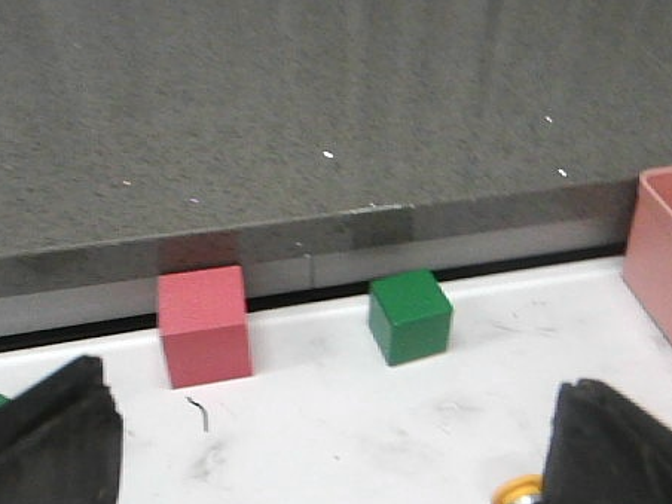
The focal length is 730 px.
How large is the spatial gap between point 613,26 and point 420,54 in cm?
22.3

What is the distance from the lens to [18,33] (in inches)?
30.04

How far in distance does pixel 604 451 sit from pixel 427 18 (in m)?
0.754

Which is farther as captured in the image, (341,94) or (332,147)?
(341,94)

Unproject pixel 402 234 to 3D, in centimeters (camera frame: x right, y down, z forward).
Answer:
(5.2, -1.4, 56.6)

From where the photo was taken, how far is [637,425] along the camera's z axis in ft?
0.301

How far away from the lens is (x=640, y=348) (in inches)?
22.04

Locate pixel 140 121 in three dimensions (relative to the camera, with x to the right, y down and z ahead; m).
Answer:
(-0.168, -0.113, 0.634)

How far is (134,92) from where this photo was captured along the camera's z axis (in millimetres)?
671

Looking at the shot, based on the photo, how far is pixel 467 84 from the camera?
68.1 centimetres

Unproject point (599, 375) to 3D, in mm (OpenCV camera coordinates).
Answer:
(196, 92, 541)

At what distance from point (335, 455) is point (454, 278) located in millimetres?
201

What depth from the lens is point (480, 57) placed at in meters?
0.722

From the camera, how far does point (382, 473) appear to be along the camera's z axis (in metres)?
0.485

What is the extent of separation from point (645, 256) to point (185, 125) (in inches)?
15.48

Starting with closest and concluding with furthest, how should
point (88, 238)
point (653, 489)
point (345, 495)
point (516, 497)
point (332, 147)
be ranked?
point (653, 489), point (516, 497), point (345, 495), point (88, 238), point (332, 147)

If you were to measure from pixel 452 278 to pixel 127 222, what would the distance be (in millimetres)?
272

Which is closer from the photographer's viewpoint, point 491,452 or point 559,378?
point 491,452

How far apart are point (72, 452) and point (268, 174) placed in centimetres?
48.6

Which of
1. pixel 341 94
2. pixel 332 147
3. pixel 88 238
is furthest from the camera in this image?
pixel 341 94

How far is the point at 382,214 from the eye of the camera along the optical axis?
1.795 ft

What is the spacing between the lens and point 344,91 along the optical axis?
26.45 inches

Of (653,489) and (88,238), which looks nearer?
(653,489)
